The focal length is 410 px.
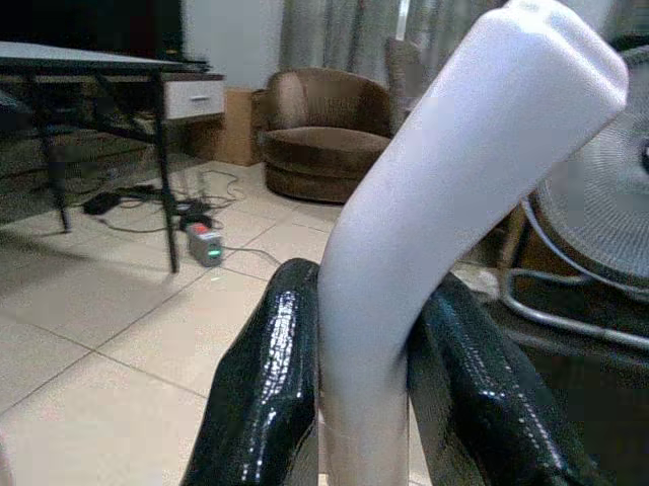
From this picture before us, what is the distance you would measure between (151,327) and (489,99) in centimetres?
111.1

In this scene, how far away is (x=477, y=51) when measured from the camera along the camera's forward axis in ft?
0.205

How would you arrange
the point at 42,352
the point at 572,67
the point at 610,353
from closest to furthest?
the point at 572,67 → the point at 610,353 → the point at 42,352

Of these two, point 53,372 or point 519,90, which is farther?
point 53,372

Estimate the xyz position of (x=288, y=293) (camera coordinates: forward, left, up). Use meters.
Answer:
(0.071, 0.006, -0.009)

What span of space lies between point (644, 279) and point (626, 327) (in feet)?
0.302

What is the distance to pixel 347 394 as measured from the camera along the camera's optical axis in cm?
8.1

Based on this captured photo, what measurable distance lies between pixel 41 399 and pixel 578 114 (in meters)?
1.033

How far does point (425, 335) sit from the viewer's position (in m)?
0.072

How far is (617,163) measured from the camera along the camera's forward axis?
675 mm

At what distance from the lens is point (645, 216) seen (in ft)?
2.146

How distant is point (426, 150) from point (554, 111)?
20 mm

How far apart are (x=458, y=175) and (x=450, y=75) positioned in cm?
1.6

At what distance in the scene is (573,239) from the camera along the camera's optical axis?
700 millimetres

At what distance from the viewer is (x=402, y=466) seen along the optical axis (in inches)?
3.90

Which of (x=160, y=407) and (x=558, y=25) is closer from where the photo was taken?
(x=558, y=25)

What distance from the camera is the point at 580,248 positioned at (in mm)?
695

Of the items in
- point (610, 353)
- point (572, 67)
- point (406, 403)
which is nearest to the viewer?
point (572, 67)

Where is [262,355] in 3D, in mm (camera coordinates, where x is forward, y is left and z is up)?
(61, 9, -17)

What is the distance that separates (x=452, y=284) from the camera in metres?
0.077

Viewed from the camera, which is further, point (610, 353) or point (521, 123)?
point (610, 353)

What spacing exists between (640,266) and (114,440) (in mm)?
967

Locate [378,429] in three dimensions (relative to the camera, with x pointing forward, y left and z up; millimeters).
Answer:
(86, -11, -40)
